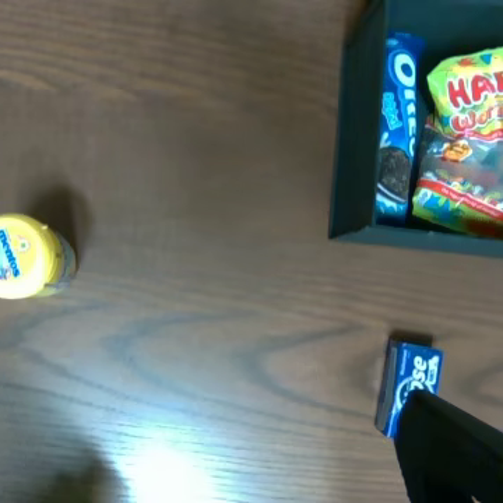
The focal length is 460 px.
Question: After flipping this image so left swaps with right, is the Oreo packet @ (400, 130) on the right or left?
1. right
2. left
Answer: 2

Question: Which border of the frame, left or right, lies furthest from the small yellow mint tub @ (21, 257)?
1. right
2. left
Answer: 1

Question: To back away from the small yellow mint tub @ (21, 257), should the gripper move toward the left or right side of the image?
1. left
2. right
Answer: 2

